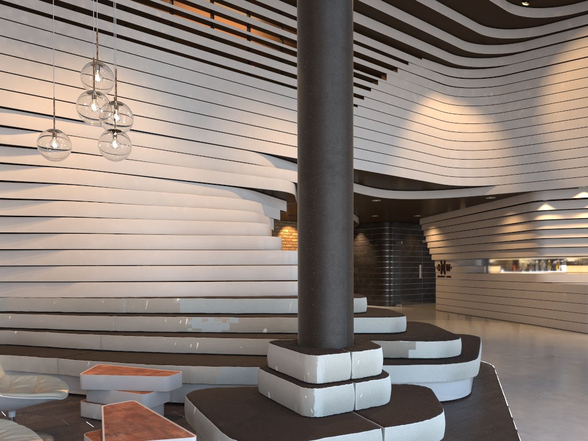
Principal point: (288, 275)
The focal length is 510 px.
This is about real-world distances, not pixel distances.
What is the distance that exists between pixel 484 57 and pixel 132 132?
24.6 ft

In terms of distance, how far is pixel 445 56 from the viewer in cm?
975

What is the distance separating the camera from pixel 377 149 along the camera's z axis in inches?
347

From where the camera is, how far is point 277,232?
13.8m

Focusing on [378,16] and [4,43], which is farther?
[378,16]

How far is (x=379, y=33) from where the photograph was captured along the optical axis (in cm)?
863

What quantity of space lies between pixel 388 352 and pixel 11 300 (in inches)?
166

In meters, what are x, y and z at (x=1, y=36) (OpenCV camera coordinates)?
(-2.92, -2.43, 5.15)

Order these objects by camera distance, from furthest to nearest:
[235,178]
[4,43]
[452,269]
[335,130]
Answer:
1. [452,269]
2. [235,178]
3. [4,43]
4. [335,130]

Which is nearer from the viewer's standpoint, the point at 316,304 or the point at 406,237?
the point at 316,304

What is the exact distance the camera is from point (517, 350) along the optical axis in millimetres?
7449

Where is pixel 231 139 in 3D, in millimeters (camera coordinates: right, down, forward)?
(-771, -1858, 6916)

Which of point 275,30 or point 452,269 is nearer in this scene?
point 275,30

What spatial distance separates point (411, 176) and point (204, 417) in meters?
7.49

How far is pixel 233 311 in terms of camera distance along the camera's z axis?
5.40m

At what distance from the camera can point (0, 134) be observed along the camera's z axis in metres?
5.24

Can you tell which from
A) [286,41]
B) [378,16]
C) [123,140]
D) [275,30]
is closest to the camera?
[123,140]

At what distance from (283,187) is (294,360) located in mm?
4617

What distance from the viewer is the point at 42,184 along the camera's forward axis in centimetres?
552

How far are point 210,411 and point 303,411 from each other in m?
0.58

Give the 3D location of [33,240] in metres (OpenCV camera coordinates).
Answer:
(-2.82, -0.38, 5.59)

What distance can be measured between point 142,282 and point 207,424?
3.00 meters

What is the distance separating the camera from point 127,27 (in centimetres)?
598
